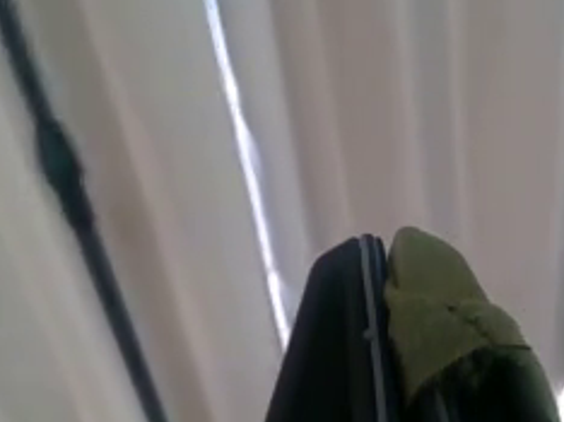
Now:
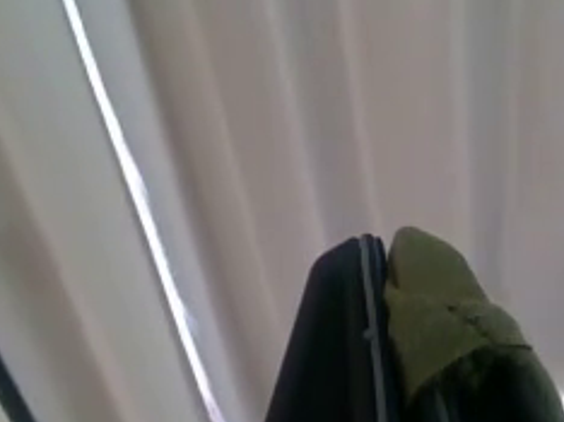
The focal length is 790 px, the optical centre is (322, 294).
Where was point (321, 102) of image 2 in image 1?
[429, 77]
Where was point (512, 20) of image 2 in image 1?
out of view
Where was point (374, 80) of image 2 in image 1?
[478, 57]
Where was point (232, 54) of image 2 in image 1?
[347, 29]
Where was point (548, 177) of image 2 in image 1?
out of view
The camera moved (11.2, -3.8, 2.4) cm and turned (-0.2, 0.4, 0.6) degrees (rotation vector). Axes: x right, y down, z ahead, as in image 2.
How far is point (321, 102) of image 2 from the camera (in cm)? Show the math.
In image 1: (429, 77)
Lens distortion: small
Corrected for the turn = (429, 77) rotated by (0.2, -0.4, -0.6) degrees = (421, 73)
Shift in x = 421 - 321 = 100 px
Pixels from centre = 421 - 322 = 99 px
Depth = (focal length * move right - pixels from centre * move ahead) / shift = (790 * 11.2 - 99 * 2.4) / 100 = (8848 - 237.6) / 100 = 8610.4 / 100 = 86.1 cm
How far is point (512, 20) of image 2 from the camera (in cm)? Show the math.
In image 1: out of view, so can't triangulate
Depth by eye: about 86.0 cm
